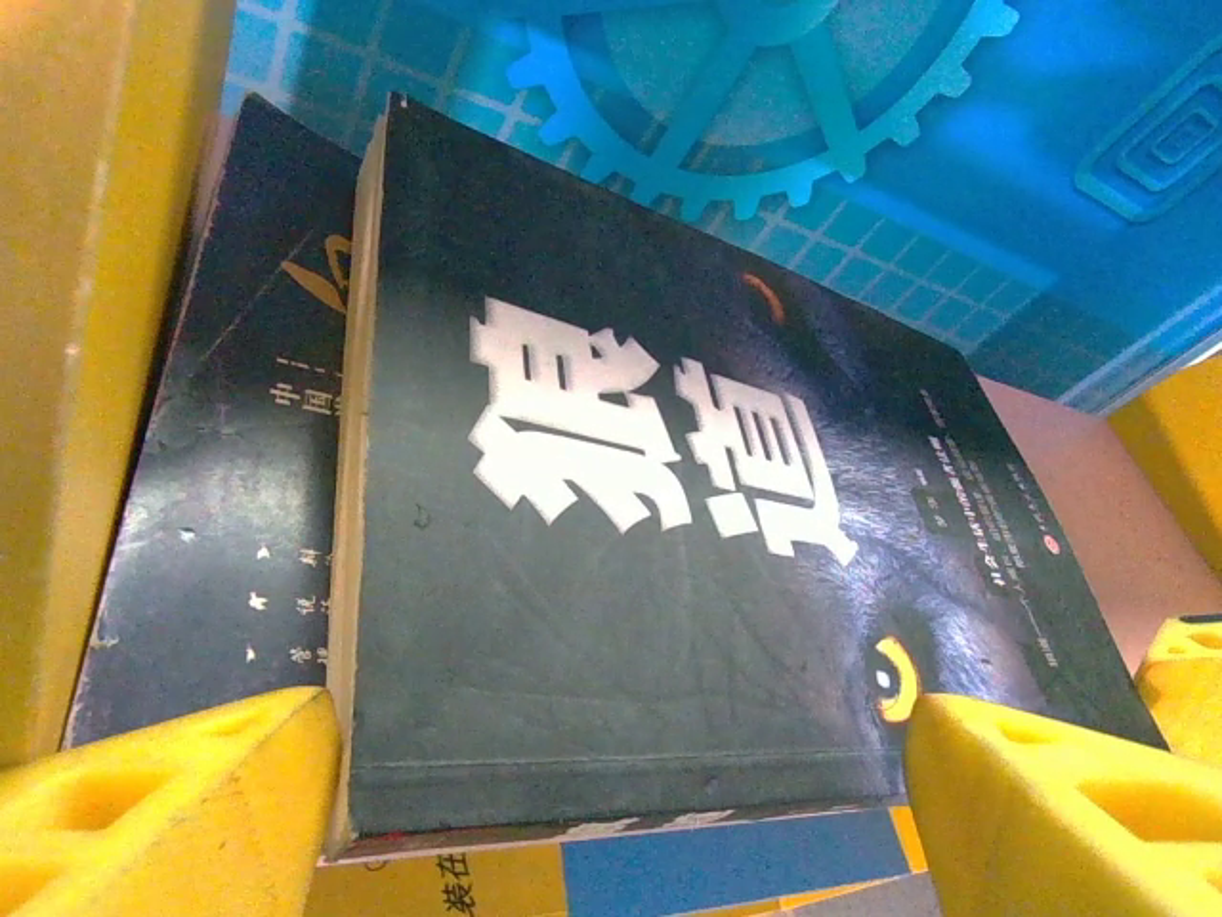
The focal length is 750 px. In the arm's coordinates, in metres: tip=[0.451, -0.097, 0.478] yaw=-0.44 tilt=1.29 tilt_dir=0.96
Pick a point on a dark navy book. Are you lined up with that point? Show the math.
Dark navy book: pixel (218, 577)
Going straight down, the gripper lands at: (573, 765)
Offset right in the image ≈ -0.051 m
Offset up in the image ≈ 0.018 m
Image right, in the arm's axes = (cos(yaw), sin(yaw)) = (cos(-0.44), sin(-0.44)) = (0.905, -0.426)
Image up, in the arm's axes = (-sin(yaw), cos(yaw)) = (0.426, 0.905)
Move = offset right × image right + offset up × image up = -0.051 × (0.905, -0.426) + 0.018 × (0.426, 0.905) = (-0.038, 0.038) m
New position = tip + move = (0.451, -0.097) + (-0.038, 0.038) = (0.413, -0.059) m
Length of the move = √((-0.038)² + 0.038²) = 0.054 m
Lined up (within 0.02 m)? 0.054 ≥ 0.02, so no
